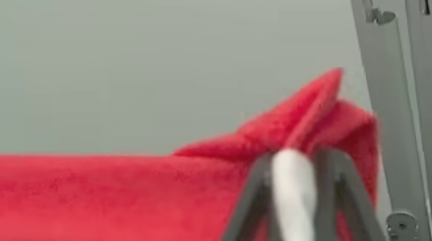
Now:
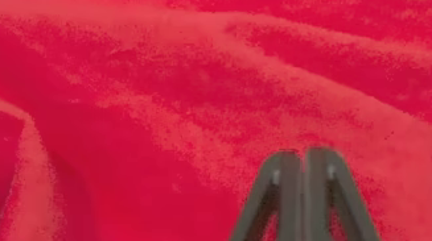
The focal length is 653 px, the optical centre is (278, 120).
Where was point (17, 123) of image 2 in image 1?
out of view
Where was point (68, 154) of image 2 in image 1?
out of view
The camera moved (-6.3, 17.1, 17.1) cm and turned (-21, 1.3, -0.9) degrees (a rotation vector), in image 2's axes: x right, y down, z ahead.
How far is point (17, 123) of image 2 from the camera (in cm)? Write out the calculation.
Match in image 1: out of view, so can't triangulate
Estimated depth: about 12.1 cm
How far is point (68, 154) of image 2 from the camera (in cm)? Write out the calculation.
Match in image 1: out of view, so can't triangulate
Estimated depth: about 12.9 cm
